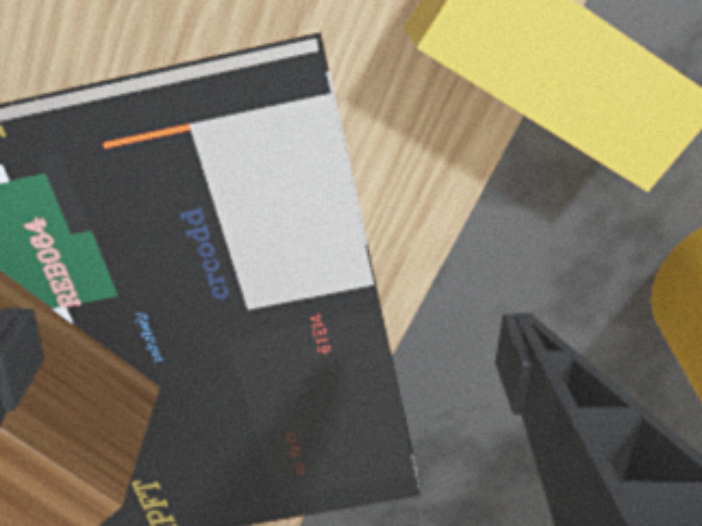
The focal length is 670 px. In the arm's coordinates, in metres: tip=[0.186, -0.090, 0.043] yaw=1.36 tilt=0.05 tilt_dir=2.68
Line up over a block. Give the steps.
Block: at (51, 433)
Where the gripper would land: (282, 219)
Offset right in the image: about -0.058 m
Offset up in the image: about -0.042 m
Image right, in the arm's axes = (cos(yaw), sin(yaw)) = (cos(1.36), sin(1.36)) = (0.209, 0.978)
Image up, in the arm's axes = (-sin(yaw), cos(yaw)) = (-0.978, 0.209)
Move = offset right * image right + offset up * image up = -0.058 * (0.209, 0.978) + (-0.042) * (-0.978, 0.209) = (0.029, -0.066) m
Goal = tip + move = (0.186, -0.090) + (0.029, -0.066) = (0.215, -0.156) m
Length of the move = sqrt(0.029^2 + (-0.066)^2) = 0.072 m
Already lined up (within 0.02 m)? 0.072 >= 0.02, so no
